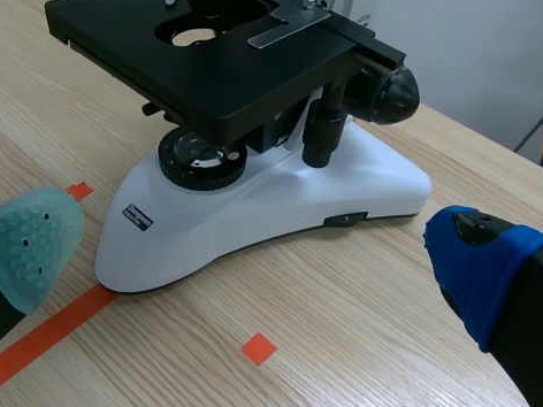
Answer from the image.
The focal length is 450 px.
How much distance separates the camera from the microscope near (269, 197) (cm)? Looks like 35.1 cm.
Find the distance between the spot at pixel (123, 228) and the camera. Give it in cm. Roughly 32.0 cm.
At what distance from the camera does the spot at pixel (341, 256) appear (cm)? Its depth is about 39.4 cm.
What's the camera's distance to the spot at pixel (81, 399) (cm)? Close to 29.0 cm.
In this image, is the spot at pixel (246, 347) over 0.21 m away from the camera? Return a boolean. true
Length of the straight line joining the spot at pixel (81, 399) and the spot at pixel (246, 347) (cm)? About 11.3 cm.
